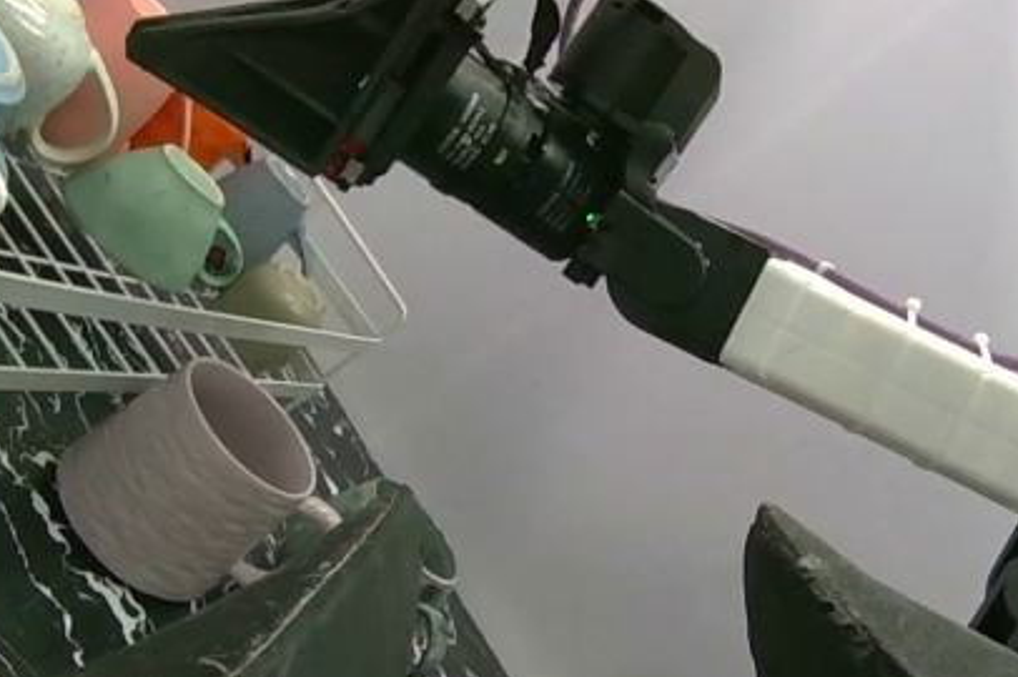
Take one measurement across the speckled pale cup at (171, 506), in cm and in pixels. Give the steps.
Real size ~ 12.2 cm
Edges: (99, 558), (292, 422)
Apparent size = sqrt((292 - 99)**2 + (558 - 422)**2) = 236 px
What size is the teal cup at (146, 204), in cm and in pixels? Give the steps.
Real size ~ 11.0 cm
Edges: (104, 161), (226, 284)
Apparent size = sqrt((226 - 104)**2 + (284 - 161)**2) = 173 px
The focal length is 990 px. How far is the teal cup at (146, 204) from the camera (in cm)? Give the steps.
Distance = focal length * real size / apparent size = 990 * 11.0 / 173 = 62.9 cm
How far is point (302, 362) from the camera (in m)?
0.72
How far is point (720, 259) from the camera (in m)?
0.43
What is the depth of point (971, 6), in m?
0.83
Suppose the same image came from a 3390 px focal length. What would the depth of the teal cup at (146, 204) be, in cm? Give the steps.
Distance = focal length * real size / apparent size = 3390 * 11.0 / 173 = 215.5 cm
